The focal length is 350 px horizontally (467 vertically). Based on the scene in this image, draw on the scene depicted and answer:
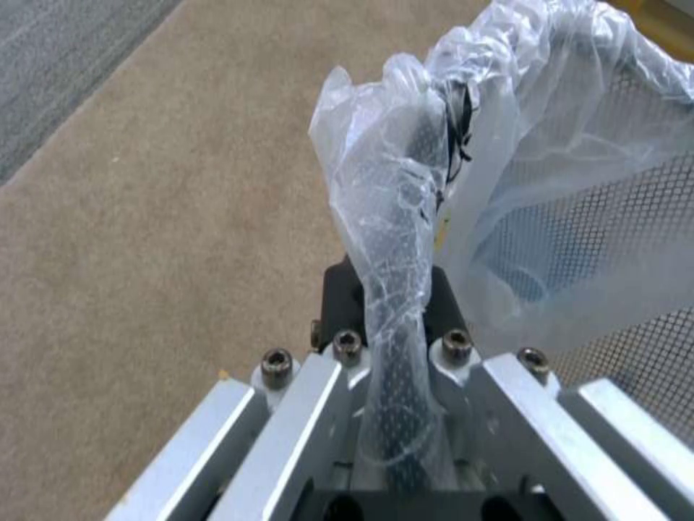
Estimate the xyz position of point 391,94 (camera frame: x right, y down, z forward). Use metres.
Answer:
(0.013, -0.040, 0.112)

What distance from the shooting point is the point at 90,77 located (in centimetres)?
56.6

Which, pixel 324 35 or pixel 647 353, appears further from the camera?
pixel 324 35

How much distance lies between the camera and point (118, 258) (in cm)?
44.4

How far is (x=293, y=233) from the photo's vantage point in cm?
53.6

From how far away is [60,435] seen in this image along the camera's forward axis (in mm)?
348

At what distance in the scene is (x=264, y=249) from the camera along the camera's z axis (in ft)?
1.671

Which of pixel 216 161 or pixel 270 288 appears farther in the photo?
pixel 216 161

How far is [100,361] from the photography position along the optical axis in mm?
387

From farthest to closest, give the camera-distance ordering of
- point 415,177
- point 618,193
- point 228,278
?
1. point 228,278
2. point 618,193
3. point 415,177

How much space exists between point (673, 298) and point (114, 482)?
0.461 m

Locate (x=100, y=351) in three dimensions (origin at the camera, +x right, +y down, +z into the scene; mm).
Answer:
(-281, 75, 392)

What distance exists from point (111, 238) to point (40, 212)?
0.089 meters

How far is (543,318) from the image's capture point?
0.717 ft

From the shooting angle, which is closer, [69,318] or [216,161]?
[69,318]

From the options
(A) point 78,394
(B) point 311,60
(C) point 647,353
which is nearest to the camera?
(C) point 647,353

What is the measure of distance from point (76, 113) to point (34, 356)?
29.6cm

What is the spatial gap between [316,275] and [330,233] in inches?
2.55

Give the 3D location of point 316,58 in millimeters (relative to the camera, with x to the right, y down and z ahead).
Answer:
(-72, -328, 752)

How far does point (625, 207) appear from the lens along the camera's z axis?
17.6 cm

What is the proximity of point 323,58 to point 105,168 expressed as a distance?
45.7cm

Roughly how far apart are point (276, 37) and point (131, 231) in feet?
1.488

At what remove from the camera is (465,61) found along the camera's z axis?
115 mm
